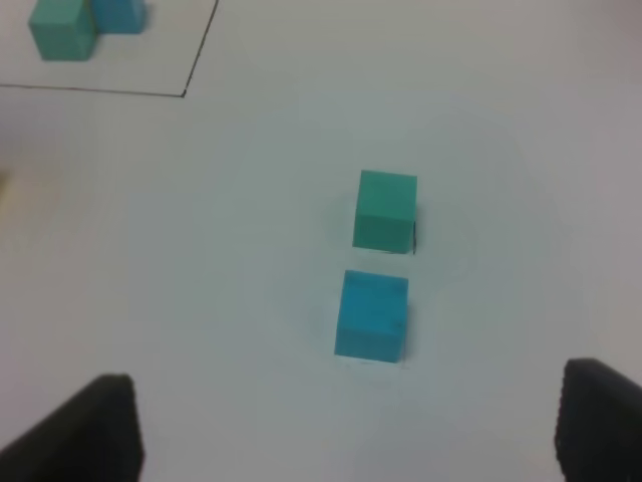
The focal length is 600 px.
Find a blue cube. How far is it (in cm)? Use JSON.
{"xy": [371, 314], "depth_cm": 36.2}
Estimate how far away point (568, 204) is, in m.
0.455
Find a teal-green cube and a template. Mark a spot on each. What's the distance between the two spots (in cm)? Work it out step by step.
Teal-green cube: at (386, 210), depth ~ 39.9 cm
Template: at (63, 28), depth ~ 50.2 cm
Offset in the image plane ~ 29.8 cm
Depth offset = 50.2 - 39.9 = 10.3 cm
Distance = sqrt(offset in the image plane**2 + depth offset**2) = sqrt(29.8**2 + 10.3**2) = 31.5 cm
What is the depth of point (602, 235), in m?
0.437
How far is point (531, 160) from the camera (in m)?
0.482
